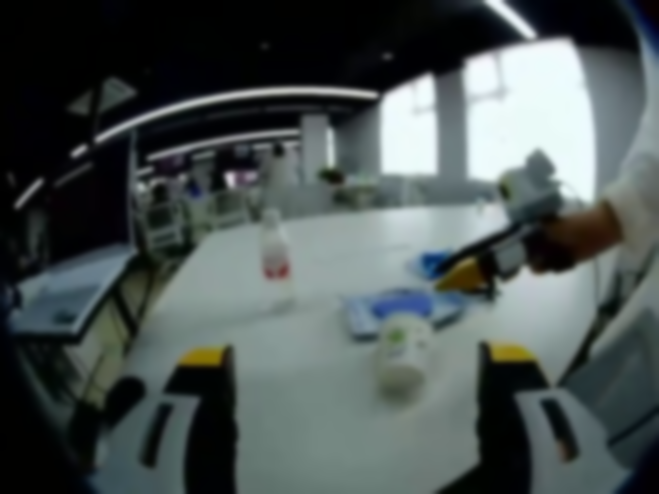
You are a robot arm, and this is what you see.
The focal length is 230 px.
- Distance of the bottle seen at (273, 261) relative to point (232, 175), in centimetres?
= 329.7
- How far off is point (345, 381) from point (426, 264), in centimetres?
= 34.9
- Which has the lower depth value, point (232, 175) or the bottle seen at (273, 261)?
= bottle seen at (273, 261)
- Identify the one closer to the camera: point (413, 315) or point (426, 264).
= point (413, 315)
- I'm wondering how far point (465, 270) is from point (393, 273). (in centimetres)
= 33.6
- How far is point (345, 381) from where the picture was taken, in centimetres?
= 24.8
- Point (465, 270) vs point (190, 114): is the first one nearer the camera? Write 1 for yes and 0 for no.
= 1
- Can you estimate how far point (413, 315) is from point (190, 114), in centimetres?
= 571.4
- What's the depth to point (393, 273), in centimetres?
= 52.4
